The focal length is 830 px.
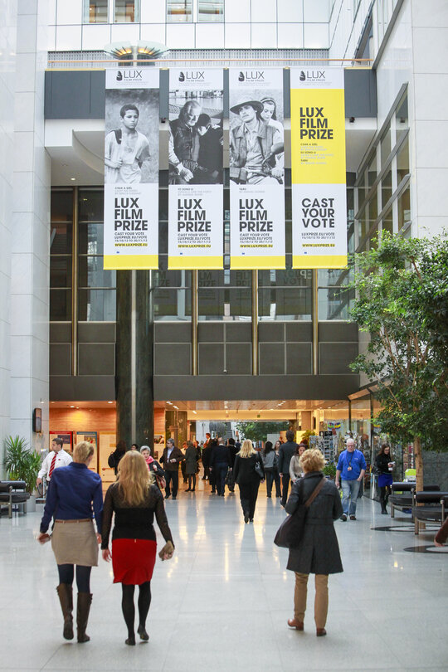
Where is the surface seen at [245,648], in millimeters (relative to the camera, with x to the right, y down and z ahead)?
(160, 2356, 6242)

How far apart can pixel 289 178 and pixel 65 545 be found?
2551 centimetres

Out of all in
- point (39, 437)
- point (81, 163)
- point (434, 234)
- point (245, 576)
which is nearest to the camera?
point (245, 576)

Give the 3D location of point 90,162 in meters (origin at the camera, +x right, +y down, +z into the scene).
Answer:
(-4.52, -5.91, 28.12)

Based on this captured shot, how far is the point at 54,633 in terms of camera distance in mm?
6719

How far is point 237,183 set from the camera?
856 inches

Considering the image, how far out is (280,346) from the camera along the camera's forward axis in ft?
96.9

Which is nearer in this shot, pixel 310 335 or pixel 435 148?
pixel 435 148

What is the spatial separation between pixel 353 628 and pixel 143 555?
6.38 feet

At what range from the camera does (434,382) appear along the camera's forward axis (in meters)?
8.59

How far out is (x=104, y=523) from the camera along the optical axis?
6.45 metres

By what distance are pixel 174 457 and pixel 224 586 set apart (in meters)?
13.3

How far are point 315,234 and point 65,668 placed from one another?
1680 centimetres

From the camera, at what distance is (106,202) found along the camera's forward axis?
72.2ft

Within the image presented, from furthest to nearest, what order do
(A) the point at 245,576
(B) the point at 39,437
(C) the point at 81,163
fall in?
(C) the point at 81,163 > (B) the point at 39,437 > (A) the point at 245,576

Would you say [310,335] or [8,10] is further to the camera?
[310,335]

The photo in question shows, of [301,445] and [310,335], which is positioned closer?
[301,445]

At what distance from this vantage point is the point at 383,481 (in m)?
17.9

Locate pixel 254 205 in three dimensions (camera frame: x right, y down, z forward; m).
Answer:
(0.79, -3.41, 21.58)

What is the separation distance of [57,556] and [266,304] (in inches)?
929

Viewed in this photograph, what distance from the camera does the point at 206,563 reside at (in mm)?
10641

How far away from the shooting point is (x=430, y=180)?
1955 centimetres

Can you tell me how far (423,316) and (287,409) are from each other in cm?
3097
